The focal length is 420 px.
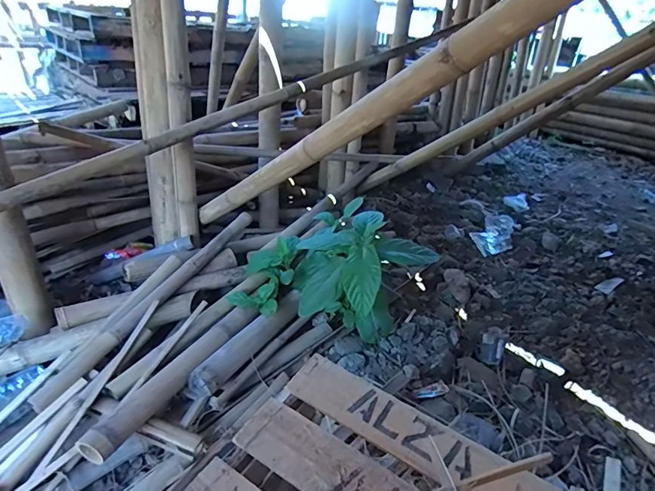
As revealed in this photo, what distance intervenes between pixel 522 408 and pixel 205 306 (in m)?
0.971

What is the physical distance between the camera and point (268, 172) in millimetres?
1129

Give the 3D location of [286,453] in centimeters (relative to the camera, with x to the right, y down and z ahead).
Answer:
(-5.9, 29.9, 58.3)

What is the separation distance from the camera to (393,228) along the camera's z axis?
2023 millimetres

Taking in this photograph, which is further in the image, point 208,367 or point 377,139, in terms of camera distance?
point 377,139

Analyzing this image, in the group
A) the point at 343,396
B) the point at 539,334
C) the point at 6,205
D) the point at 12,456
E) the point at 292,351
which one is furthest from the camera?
the point at 539,334

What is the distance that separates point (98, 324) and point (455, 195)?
6.369ft

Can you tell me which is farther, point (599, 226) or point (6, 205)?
point (599, 226)

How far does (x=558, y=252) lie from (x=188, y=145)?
1703mm

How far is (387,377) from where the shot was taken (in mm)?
1279

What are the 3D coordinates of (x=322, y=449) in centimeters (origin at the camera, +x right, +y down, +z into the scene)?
(-0.7, 29.7, 58.9)

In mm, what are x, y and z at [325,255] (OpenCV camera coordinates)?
(-5, 38, 1388)

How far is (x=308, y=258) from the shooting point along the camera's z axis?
142.5 cm

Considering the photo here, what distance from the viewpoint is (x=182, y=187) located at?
1398 millimetres

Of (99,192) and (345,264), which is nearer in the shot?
(345,264)

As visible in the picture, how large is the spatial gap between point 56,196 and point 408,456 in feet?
4.427

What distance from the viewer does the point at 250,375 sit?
115.0 cm

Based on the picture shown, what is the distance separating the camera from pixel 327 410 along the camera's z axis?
0.660 m

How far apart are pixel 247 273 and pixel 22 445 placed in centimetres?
72.5

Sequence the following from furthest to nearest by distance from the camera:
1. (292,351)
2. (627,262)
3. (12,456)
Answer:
(627,262) → (292,351) → (12,456)

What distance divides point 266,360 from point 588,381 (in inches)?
39.66

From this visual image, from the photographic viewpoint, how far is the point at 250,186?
1213 millimetres

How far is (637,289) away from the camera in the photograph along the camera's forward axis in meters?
1.715
